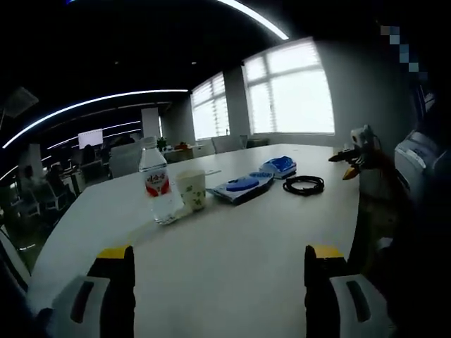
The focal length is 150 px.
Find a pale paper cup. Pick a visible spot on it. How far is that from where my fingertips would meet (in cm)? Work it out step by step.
Where the fingertips would meet: at (221, 235), depth ~ 12.4 cm
Pale paper cup: at (190, 181), depth ~ 30.6 cm
Forward = object depth - fingertip depth = 30.6 - 12.4 = 18.2 cm
Right of the fingertips ~ -6.7 cm
Down from the fingertips ~ -4.4 cm
Distance = sqrt(forward**2 + right**2 + down**2) = sqrt(18.2**2 + (-6.7)**2 + (-4.4)**2) = 19.9 cm
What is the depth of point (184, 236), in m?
0.240
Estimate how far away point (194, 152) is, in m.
3.553
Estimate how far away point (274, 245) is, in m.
0.197
